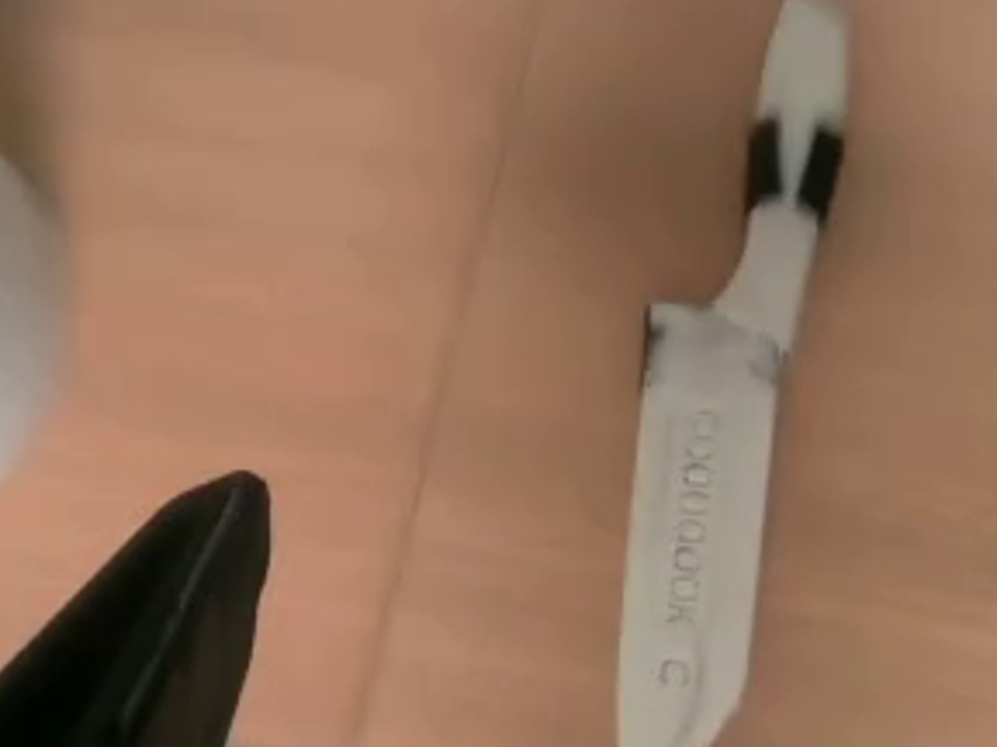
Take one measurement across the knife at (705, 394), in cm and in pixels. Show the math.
Real span ≈ 4.5 cm
Edge pixels: (641, 383), (774, 407)
Span in the image = sqrt((774 - 641)^2 + (407 - 383)^2) = 135 px
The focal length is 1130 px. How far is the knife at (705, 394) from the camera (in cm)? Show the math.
Depth = focal length * real span / span in the image = 1130 * 4.5 / 135 = 37.7 cm
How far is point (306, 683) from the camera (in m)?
0.370
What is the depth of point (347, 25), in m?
0.418
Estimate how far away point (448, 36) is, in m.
0.415
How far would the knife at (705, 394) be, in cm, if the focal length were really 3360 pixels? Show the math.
Depth = focal length * real span / span in the image = 3360 * 4.5 / 135 = 112.0 cm
